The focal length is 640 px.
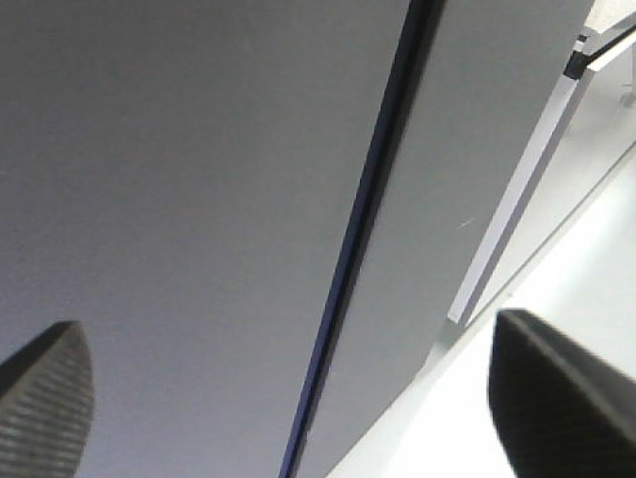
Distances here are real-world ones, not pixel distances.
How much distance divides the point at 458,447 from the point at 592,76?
800 millimetres

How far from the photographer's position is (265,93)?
1.326ft

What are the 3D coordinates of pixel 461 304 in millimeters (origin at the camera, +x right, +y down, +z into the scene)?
(319, 145, 1456)

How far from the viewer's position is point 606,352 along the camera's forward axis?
1.81 metres

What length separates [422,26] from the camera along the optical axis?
538 mm

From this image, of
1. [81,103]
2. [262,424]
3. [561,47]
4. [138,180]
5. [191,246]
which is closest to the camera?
[81,103]

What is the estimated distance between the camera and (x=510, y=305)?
6.237 ft

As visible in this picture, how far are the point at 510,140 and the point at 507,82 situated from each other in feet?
0.54

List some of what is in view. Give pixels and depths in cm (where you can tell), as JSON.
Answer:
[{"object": "metal rail", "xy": [613, 39]}, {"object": "door", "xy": [150, 172], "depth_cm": 35.9}]

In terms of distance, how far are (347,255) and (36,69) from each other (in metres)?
0.49

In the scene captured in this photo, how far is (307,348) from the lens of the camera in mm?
742

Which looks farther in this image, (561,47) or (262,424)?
(561,47)

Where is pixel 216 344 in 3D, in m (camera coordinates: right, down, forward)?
(-0.087, 0.090, 0.547)

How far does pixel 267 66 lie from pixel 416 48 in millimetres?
209

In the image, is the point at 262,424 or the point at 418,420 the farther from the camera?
the point at 418,420

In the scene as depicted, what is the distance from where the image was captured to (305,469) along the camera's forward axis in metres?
1.05

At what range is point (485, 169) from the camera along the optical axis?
890mm

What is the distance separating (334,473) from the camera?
1301 mm
